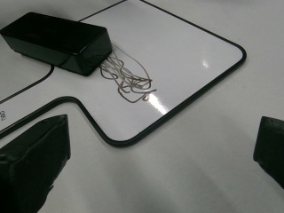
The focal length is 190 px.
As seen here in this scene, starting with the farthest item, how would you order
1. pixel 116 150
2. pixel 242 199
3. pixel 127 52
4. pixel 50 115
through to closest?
1. pixel 127 52
2. pixel 50 115
3. pixel 116 150
4. pixel 242 199

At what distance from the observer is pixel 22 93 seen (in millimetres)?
193

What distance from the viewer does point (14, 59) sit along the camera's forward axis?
23.9 cm

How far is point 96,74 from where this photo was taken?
7.76 inches

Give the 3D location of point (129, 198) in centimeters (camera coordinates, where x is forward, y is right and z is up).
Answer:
(12.6, -0.8, -6.0)

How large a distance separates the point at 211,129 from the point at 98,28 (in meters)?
0.145

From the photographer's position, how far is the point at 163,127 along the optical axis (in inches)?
6.07

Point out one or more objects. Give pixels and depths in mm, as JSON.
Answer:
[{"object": "eraser", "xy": [56, 40], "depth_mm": 191}, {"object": "dark scribble", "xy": [127, 80], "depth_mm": 186}]

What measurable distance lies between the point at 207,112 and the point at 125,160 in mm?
76

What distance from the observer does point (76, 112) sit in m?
0.174

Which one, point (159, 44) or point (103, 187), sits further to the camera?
point (159, 44)

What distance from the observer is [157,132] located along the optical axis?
0.498 ft

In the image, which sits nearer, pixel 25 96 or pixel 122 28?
pixel 25 96

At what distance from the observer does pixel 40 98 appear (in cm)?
18.6

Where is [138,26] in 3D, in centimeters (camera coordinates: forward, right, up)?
(24.3, -0.4, 10.2)

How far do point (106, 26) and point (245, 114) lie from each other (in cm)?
19.9

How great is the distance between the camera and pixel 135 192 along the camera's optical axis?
128mm

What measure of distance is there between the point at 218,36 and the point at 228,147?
0.130 meters
